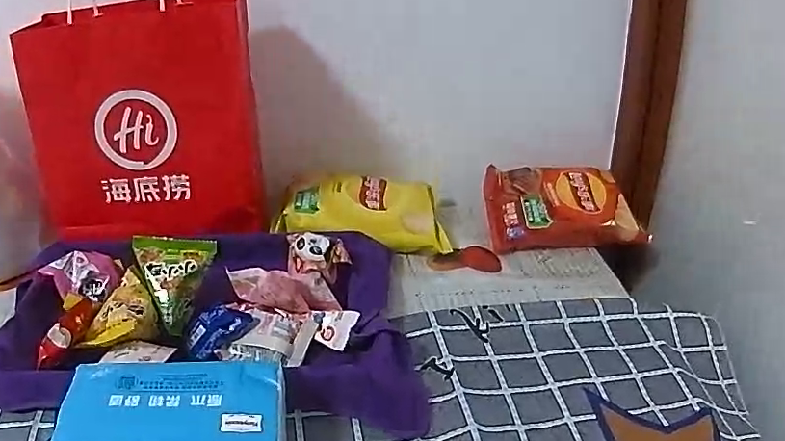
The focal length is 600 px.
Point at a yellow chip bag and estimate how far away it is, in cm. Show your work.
Pixel: (365, 207)
Endpoints: (283, 204), (441, 221)
Size in the image = √((441 - 283)² + (221 - 204)²) = 159 px
Physical size ≈ 17.1 cm
Distance = focal length × physical size / size in the image = 600 × 17.1 / 159 = 64.5 cm
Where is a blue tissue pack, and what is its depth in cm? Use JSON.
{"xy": [171, 433], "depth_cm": 36.5}
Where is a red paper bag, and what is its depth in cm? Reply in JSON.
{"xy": [143, 125], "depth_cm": 54.1}
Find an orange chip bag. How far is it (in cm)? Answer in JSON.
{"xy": [566, 203], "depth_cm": 63.2}
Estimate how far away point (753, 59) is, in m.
0.434
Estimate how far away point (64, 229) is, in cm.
61.2
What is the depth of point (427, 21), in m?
0.607
